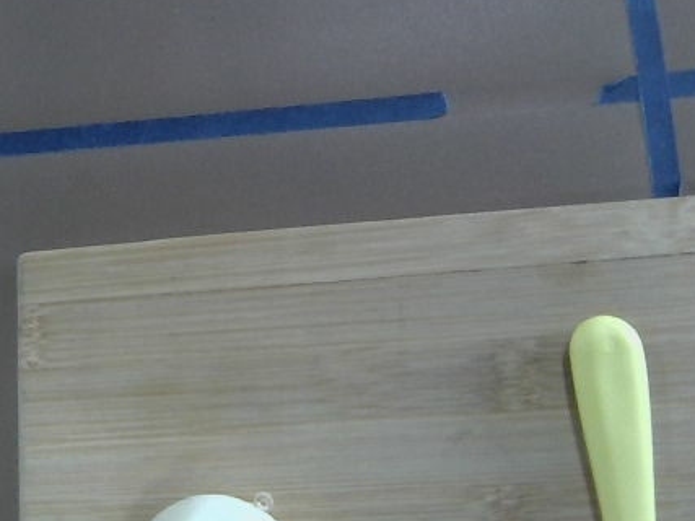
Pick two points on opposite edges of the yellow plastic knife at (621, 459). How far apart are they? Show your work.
Actual size ~ 2.1 cm
Edges: (586, 465), (654, 455)
Apparent size = sqrt((654 - 586)**2 + (465 - 455)**2) = 69 px
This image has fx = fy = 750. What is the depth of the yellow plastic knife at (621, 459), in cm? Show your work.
Depth = focal length * actual size / apparent size = 750 * 2.1 / 69 = 22.8 cm
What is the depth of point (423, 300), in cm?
25.2
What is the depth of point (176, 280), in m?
0.265
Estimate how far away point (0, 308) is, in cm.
28.9
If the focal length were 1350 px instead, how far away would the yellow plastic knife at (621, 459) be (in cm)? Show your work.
Depth = focal length * actual size / apparent size = 1350 * 2.1 / 69 = 41.1 cm
